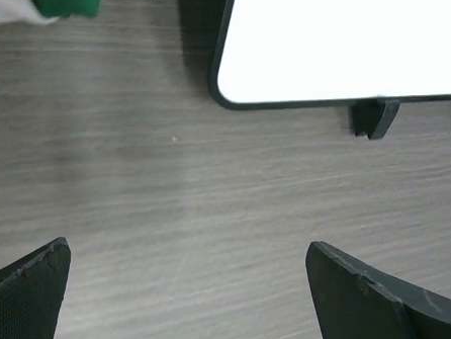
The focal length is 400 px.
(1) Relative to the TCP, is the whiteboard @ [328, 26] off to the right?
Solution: yes
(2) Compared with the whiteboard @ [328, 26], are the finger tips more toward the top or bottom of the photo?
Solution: bottom
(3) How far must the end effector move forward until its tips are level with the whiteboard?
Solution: about 0.142 metres
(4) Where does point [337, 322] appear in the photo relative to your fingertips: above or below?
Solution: below
